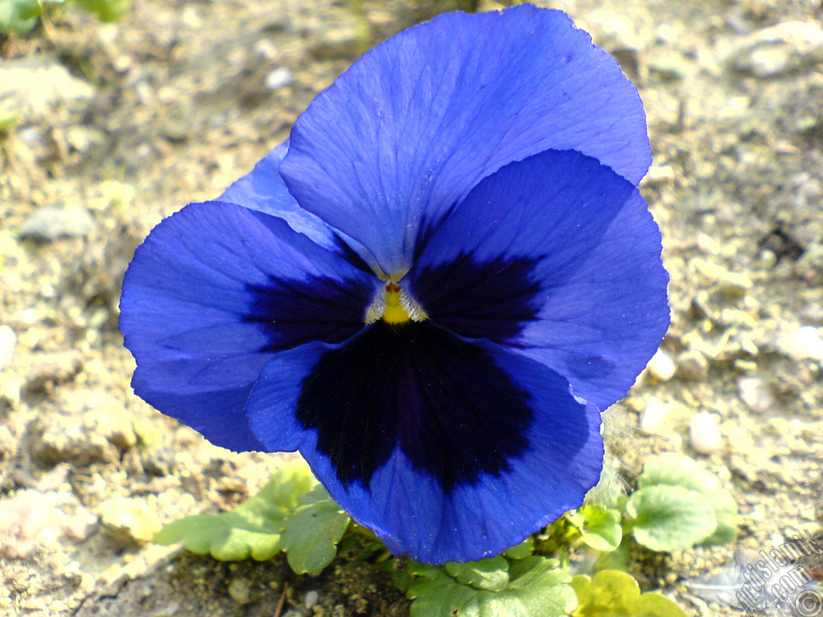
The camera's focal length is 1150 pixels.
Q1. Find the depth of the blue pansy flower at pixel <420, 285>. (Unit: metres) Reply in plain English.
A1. In camera coordinates, the blue pansy flower at pixel <420, 285> has a depth of 0.142 metres.

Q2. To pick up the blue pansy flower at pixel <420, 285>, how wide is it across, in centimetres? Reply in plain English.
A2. In reality, the blue pansy flower at pixel <420, 285> is 6.2 centimetres wide.

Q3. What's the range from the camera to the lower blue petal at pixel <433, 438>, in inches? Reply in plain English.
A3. The lower blue petal at pixel <433, 438> appears at a camera distance of 5.5 inches.

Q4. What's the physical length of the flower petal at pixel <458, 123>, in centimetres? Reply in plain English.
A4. From one end to the other, the flower petal at pixel <458, 123> is roughly 4.0 centimetres.

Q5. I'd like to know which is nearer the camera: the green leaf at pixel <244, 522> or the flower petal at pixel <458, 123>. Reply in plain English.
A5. Between the green leaf at pixel <244, 522> and the flower petal at pixel <458, 123>, the lens is nearest to the flower petal.

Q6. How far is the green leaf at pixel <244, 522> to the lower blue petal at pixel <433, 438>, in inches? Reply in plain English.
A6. The lower blue petal at pixel <433, 438> lies at a distance from the green leaf at pixel <244, 522> of about 2.1 inches.

